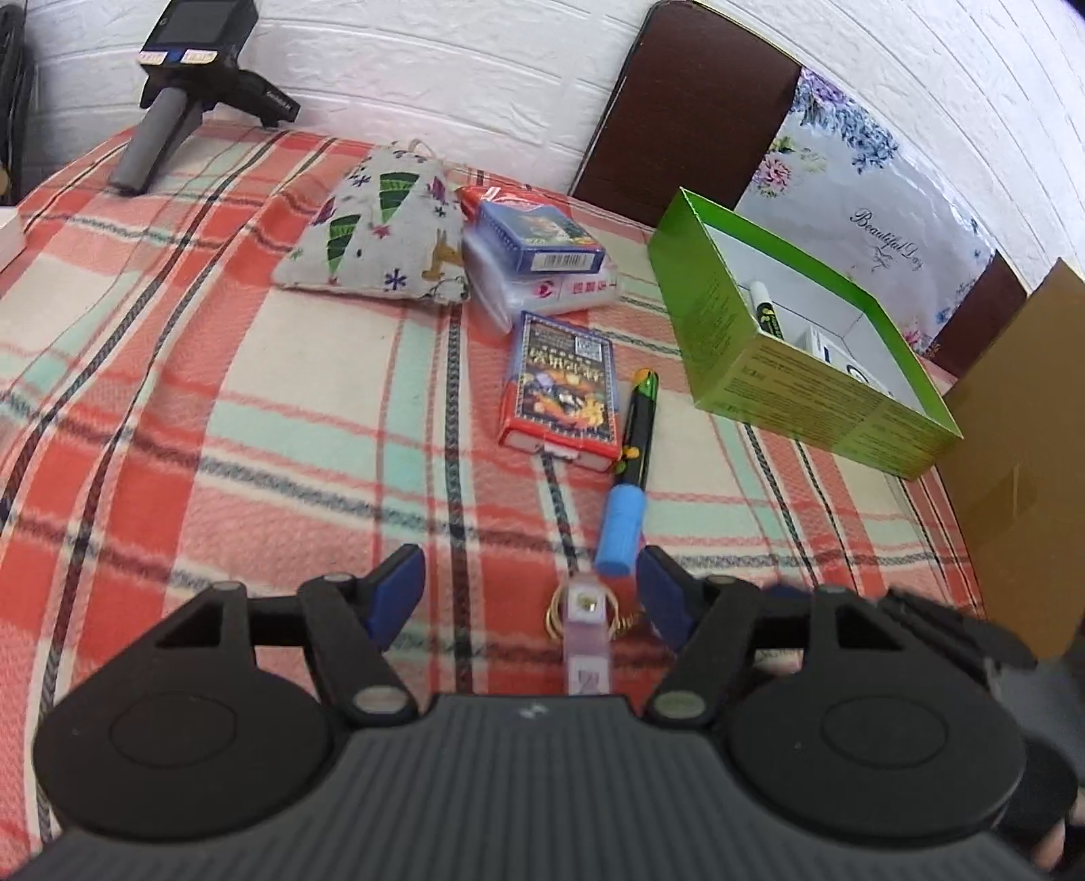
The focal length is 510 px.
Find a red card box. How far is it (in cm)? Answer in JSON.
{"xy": [562, 394], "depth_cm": 25.2}
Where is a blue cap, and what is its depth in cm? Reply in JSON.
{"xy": [626, 493], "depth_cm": 22.9}
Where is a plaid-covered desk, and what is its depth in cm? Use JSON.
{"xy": [204, 380], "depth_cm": 19.6}
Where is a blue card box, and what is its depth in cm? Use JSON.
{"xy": [540, 234], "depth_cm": 27.6}
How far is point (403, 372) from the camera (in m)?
0.243
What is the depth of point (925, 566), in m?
0.303
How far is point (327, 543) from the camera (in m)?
0.178
